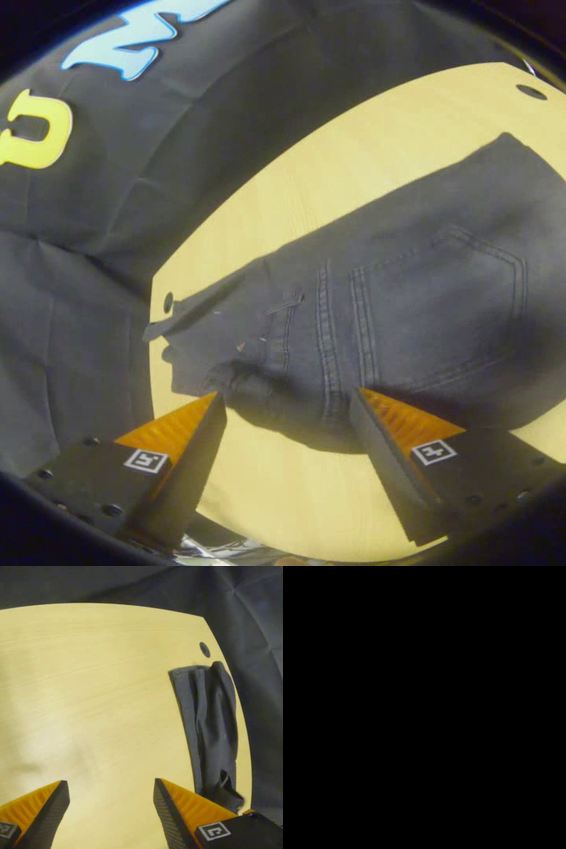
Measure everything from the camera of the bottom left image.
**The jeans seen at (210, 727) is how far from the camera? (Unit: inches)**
16.6 in.

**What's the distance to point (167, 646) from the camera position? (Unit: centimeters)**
43.5 cm.

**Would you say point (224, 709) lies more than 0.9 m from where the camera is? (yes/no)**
No.

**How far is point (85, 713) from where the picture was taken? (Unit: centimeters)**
26.9 cm.

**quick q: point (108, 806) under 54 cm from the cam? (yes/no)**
Yes.

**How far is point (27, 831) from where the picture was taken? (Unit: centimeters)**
5.9 cm.

